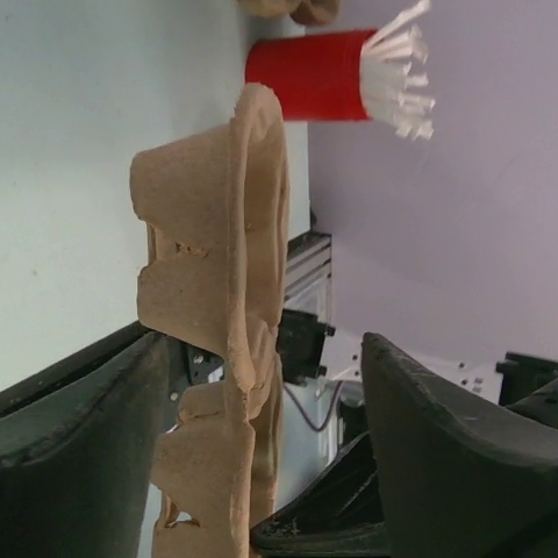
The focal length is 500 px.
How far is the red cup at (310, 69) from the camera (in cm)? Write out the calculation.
Physical size ≈ 9.7 cm
Opposite edges: (310, 36), (310, 120)
Size in pixels = 120 − 36 = 84 px
Depth = focal length × physical size / size in pixels = 500 × 9.7 / 84 = 57.7 cm
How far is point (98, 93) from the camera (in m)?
0.450
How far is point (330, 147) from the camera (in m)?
0.853
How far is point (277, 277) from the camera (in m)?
0.179
